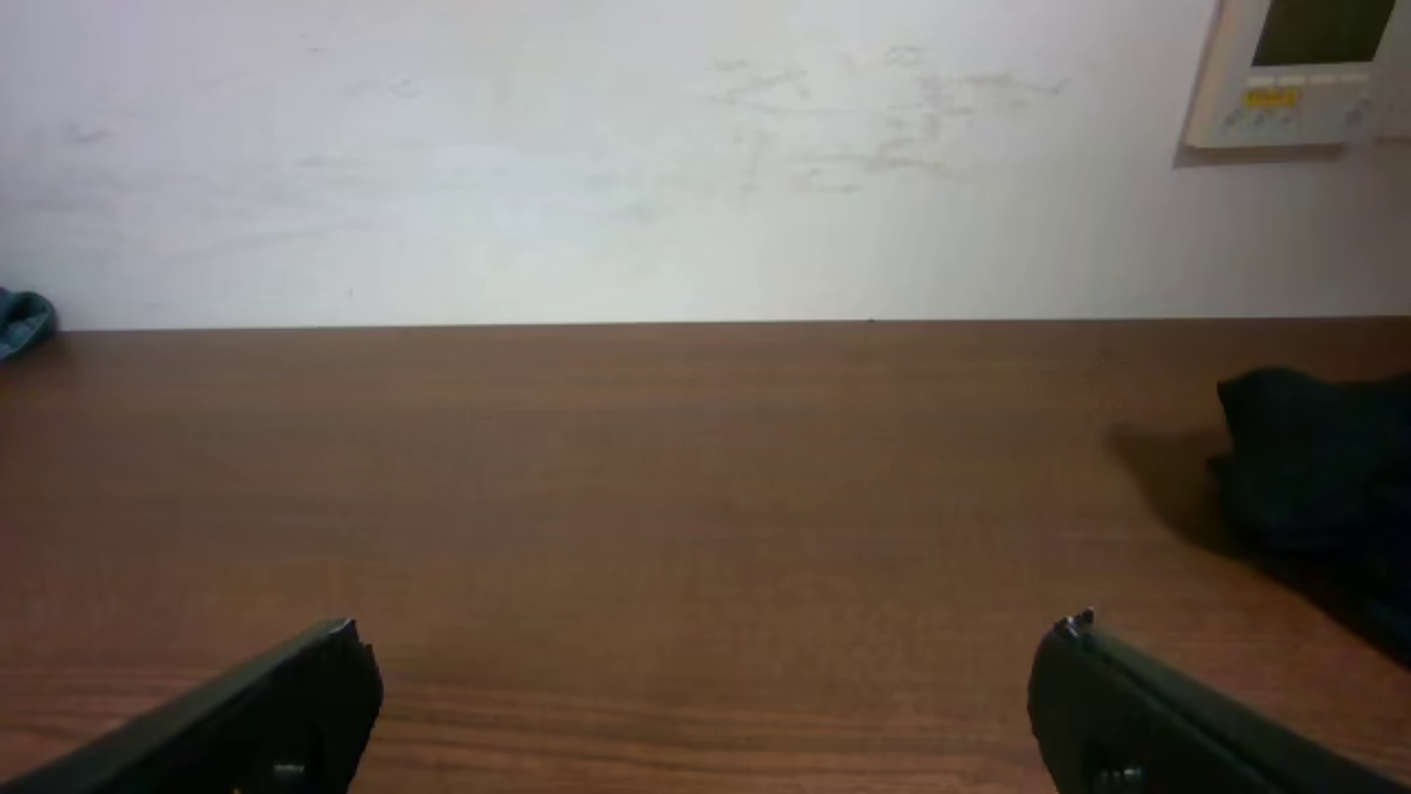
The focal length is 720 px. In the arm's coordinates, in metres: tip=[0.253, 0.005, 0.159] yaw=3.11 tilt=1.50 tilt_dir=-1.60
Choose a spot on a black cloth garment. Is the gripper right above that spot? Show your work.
Black cloth garment: pixel (1315, 466)
Where the gripper would land: below the picture
Error right in the picture ~ 0.278 m
Error up in the picture ~ 0.204 m
Picture right, in the arm's axes = (cos(yaw), sin(yaw)) = (cos(3.11), sin(3.11)) = (-1.000, 0.032)
Picture up, in the arm's axes = (-sin(yaw), cos(yaw)) = (-0.032, -1.000)
Move = error right * picture right + error up * picture up = 0.278 * (-1.000, 0.032) + 0.204 * (-0.032, -1.000) = (-0.285, -0.195) m
New position = tip + move = (0.253, 0.005) + (-0.285, -0.195) = (-0.032, -0.190) m
Length of the move = sqrt((-0.285)**2 + (-0.195)**2) = 0.345 m
Lined up (within 0.02 m)? 0.345 >= 0.02, so no
